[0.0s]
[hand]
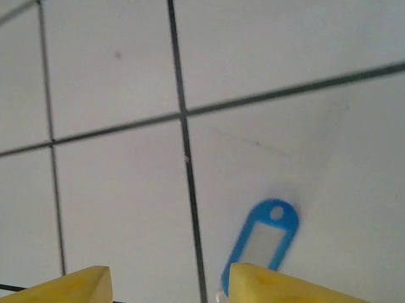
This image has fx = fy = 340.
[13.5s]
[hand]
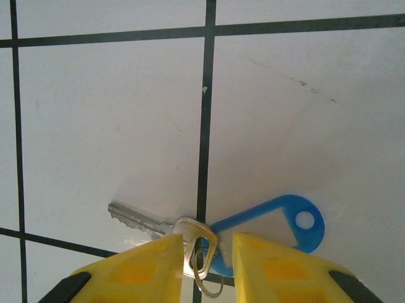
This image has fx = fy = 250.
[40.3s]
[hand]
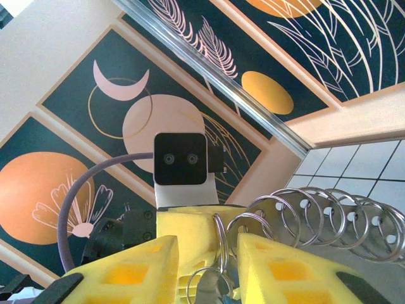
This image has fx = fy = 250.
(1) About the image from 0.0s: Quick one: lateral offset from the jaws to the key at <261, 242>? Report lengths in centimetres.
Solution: Right: 4.1 cm
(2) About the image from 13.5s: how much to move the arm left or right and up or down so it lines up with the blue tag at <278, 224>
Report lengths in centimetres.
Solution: Right: 2.7 cm, then up: 0.6 cm
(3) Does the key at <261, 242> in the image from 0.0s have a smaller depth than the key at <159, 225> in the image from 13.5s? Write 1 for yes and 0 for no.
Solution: 0
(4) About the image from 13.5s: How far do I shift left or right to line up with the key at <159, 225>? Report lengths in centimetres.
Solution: Left: 2.1 cm
